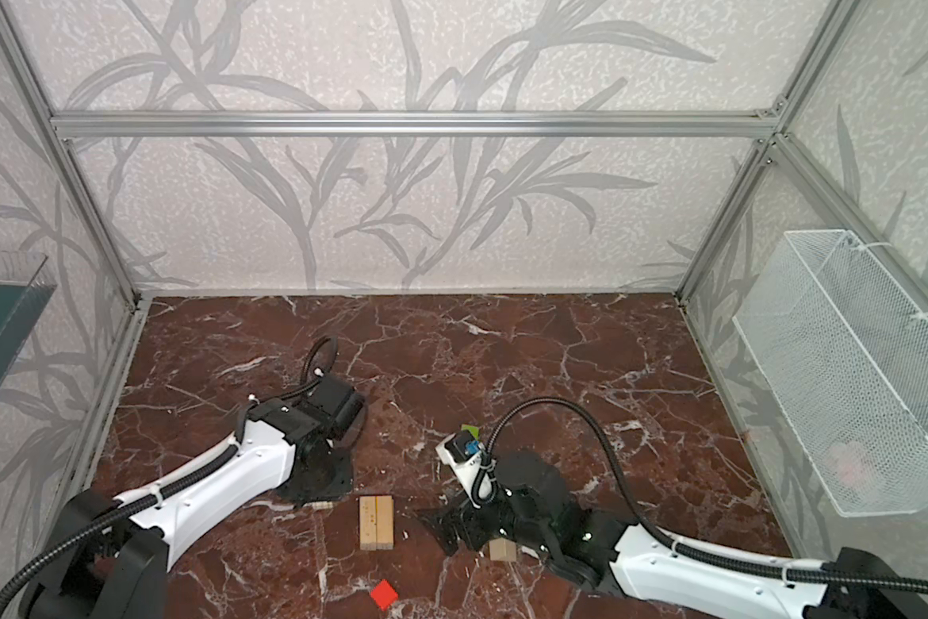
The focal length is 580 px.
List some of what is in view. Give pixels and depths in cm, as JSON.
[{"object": "red block", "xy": [384, 594], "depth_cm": 84.9}, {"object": "white wire basket", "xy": [903, 437], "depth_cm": 61.9}]
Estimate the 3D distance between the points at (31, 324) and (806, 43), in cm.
119.0
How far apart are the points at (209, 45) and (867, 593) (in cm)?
102.2
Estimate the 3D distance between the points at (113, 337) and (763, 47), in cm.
127.7
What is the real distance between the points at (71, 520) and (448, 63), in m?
0.819
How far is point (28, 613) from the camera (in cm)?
45.9
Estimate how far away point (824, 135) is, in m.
0.903
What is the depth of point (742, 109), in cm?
97.3
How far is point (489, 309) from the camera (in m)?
1.225
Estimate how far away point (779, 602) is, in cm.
46.6
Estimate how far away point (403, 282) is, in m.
1.266
